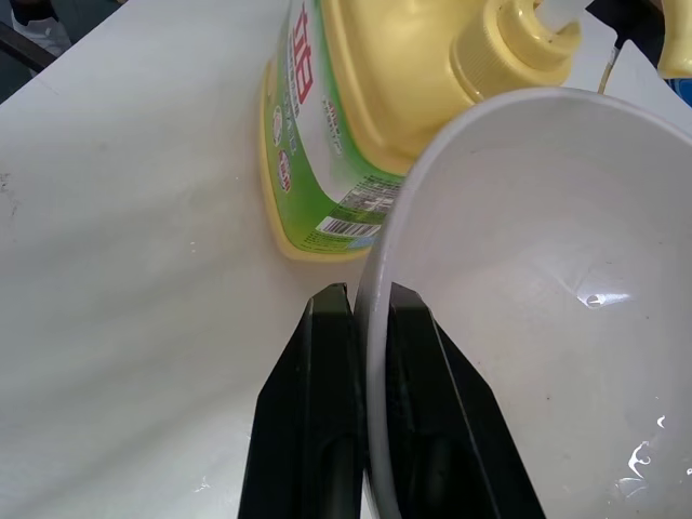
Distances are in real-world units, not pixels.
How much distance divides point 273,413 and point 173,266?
0.652ft

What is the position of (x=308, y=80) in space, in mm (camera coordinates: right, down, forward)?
(-14, -76, 182)

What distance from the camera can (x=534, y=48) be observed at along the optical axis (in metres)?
0.12

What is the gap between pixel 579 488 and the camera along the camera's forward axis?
13.0cm

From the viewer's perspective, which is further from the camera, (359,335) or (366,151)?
(366,151)

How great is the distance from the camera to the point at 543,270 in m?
0.14

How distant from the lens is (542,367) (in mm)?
135

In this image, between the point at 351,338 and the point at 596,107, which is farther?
the point at 596,107

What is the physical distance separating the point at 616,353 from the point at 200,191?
225mm

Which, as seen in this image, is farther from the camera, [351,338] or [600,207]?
[600,207]

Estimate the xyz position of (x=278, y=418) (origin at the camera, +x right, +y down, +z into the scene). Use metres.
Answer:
(-0.009, 0.023, 0.061)

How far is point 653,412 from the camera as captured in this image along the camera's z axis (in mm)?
137

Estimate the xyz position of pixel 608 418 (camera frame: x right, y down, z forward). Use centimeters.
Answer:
(8.7, 5.2, 13.7)

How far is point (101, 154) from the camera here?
0.24 meters

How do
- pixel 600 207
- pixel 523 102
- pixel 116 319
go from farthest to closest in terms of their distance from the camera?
pixel 116 319, pixel 600 207, pixel 523 102

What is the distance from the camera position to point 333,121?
165 mm

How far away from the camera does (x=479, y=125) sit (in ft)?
0.32

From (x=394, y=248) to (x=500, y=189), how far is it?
6.2cm

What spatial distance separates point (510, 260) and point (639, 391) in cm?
6.2

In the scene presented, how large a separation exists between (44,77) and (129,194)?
8.3cm

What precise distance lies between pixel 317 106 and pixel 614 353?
0.468ft

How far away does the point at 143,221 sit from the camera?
24.2 centimetres

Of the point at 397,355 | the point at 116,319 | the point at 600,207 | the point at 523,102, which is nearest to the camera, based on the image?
the point at 397,355
